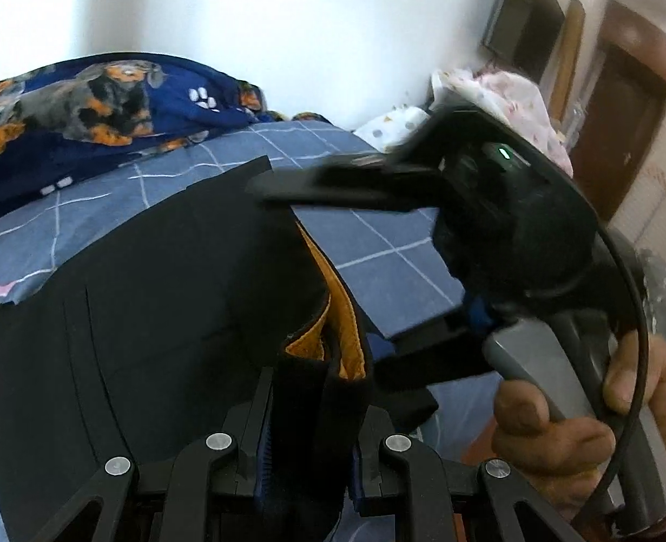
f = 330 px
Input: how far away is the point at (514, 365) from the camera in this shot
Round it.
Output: Measured from the camera, the point at (514, 365) is 11 cm away.
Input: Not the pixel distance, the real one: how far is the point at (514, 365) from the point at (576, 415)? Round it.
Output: The vector from the point at (514, 365) to the point at (576, 415) has a length of 3 cm.
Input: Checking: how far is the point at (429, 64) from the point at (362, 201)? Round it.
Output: The point at (429, 64) and the point at (362, 201) are 115 cm apart.
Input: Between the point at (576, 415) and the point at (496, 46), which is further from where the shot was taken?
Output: Of the point at (496, 46) and the point at (576, 415), the one with the larger depth is the point at (496, 46).
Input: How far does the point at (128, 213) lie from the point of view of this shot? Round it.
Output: The estimated depth of the point at (128, 213) from the camera is 34 cm.
